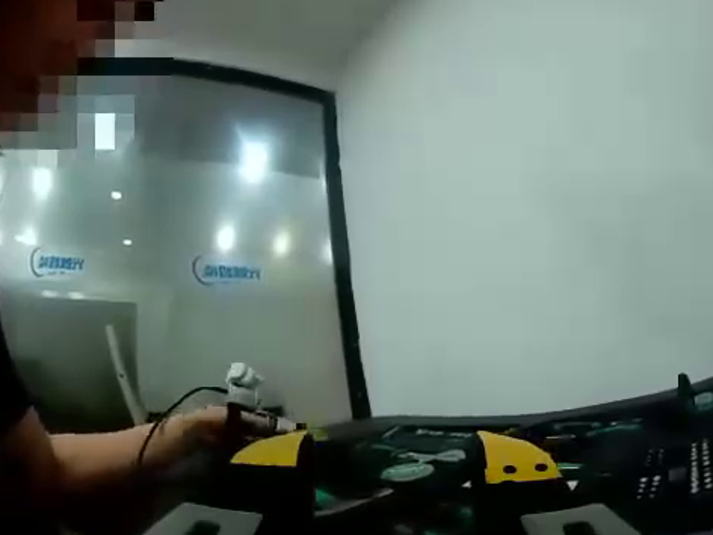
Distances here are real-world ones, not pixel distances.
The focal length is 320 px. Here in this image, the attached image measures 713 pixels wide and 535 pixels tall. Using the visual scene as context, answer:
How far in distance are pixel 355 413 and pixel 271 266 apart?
60.7cm

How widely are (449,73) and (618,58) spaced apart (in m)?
0.538

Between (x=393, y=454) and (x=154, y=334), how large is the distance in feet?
2.764

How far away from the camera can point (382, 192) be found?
42.92 inches

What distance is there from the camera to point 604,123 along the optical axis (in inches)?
17.22

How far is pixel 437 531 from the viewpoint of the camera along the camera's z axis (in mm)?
144

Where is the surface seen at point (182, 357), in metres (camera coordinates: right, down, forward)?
(-0.556, 0.267, 0.868)

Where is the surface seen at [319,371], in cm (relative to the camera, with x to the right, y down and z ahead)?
(-13.6, 36.0, 107.7)

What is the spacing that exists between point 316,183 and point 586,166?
41.98 inches

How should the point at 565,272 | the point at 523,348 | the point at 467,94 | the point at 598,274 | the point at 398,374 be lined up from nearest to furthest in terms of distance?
the point at 598,274, the point at 565,272, the point at 523,348, the point at 467,94, the point at 398,374

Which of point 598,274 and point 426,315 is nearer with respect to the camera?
point 598,274

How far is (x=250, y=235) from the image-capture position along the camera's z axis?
43.88 inches

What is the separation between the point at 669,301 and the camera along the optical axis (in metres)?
0.329

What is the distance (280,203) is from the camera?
1.221 m

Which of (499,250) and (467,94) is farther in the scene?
(467,94)

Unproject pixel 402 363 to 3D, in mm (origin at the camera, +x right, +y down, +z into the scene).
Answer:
(136, 289, 926)

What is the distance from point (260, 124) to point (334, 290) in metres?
0.825

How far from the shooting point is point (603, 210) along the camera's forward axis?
45.3 cm

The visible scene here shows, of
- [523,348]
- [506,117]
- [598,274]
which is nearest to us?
[598,274]

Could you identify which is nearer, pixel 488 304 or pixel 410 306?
pixel 488 304

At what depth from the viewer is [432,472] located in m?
0.255

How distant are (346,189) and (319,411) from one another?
87.8cm

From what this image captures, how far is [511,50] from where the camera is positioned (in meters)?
0.632
